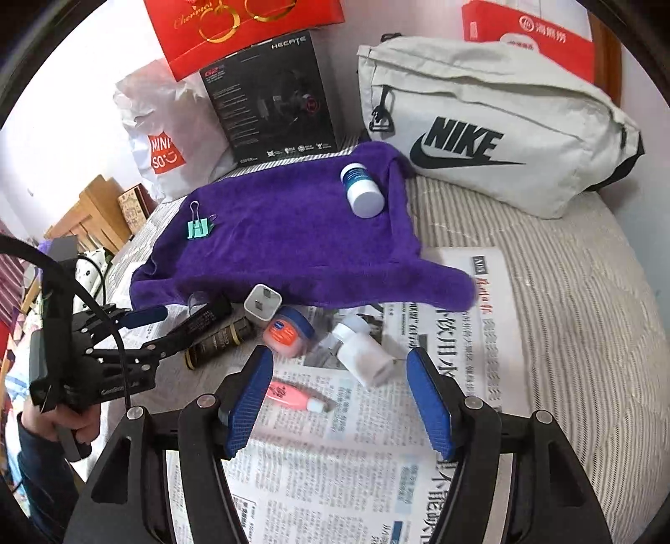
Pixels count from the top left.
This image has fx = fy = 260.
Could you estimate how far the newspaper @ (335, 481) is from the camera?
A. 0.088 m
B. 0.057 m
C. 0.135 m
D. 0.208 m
C
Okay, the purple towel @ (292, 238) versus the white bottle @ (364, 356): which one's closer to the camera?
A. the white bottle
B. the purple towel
A
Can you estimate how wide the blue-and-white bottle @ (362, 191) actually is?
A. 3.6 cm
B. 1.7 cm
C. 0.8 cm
A
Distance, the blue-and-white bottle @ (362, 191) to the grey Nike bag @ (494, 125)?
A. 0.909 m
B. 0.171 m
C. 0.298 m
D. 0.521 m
B
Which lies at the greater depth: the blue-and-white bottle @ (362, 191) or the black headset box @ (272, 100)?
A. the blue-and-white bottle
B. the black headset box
B
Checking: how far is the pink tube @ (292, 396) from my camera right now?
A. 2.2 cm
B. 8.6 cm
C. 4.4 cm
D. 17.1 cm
D
